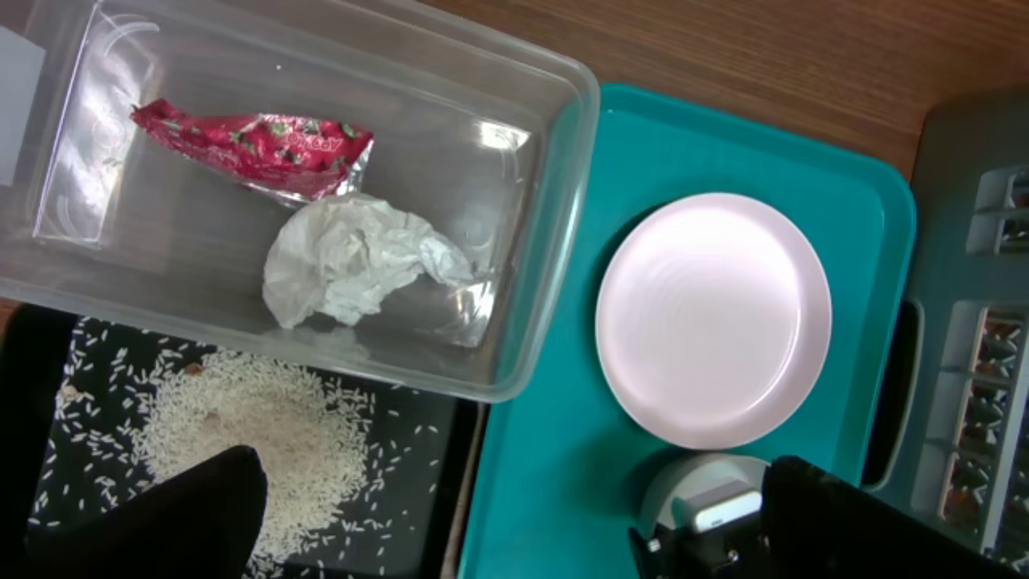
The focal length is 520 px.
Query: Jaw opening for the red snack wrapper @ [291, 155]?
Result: about 4.2 cm
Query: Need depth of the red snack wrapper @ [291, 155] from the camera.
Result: about 32.6 cm
